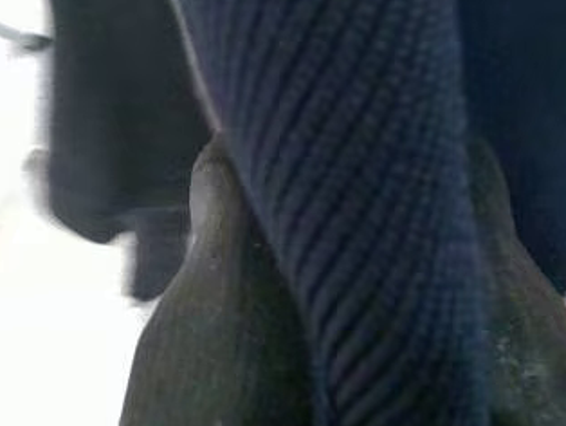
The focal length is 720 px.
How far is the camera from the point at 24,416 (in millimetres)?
741

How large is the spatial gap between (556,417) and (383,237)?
20mm

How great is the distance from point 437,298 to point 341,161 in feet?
0.040

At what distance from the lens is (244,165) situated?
58 millimetres

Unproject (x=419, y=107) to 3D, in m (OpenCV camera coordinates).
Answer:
(0.010, -0.008, 0.054)

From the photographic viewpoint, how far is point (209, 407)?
0.186 ft

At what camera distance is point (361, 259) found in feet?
0.179

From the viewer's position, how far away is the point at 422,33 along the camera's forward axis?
5.3 centimetres

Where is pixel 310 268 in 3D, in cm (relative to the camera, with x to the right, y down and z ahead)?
(0.2, 0.4, 5.6)

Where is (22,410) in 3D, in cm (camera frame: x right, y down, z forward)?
(-25.9, 19.5, 74.3)

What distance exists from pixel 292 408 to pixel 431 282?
15 millimetres

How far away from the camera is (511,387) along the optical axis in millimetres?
59

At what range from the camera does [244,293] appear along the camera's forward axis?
63 millimetres

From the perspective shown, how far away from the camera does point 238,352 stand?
60mm

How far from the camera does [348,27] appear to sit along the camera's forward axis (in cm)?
5.3
